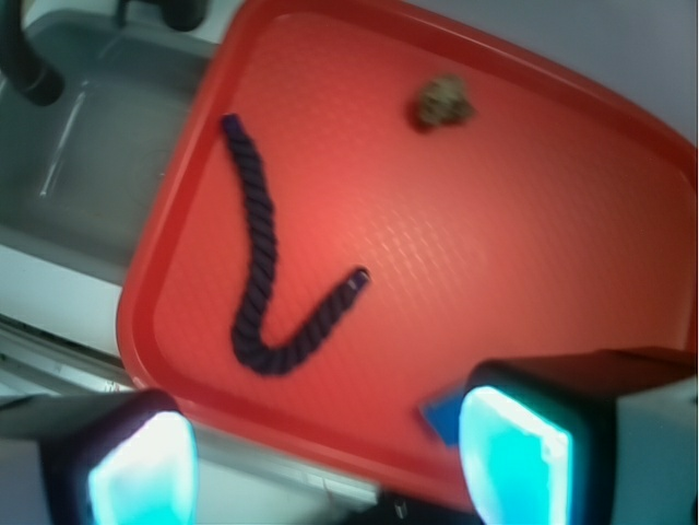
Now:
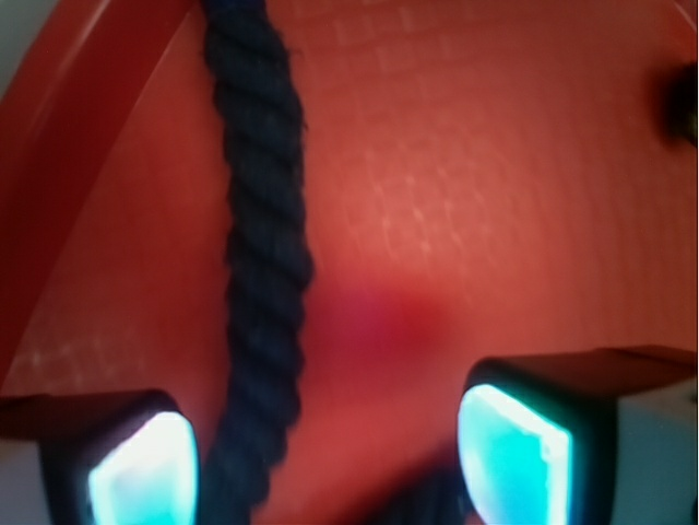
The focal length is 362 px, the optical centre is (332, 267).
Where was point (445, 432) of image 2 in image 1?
[353, 265]
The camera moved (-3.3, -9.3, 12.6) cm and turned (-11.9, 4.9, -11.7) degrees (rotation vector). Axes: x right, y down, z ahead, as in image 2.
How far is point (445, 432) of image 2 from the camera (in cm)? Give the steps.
Same point in image 1: (353, 265)
Lens distortion: small
Corrected for the turn = (353, 265) rotated by (11.9, -4.9, 11.7) degrees = (330, 190)
Disparity in y = 190 − 432 = -242 px
Pixels from centre = 190 − 267 = -77 px
Depth = (focal length × move down − pixels from centre × move ahead) / disparity = (362 × (-9.3) − (-77) × 12.6) / (-242) = (-3366.6 − (-970.2)) / (-242) = -2396.4 / (-242) = 9.9 cm
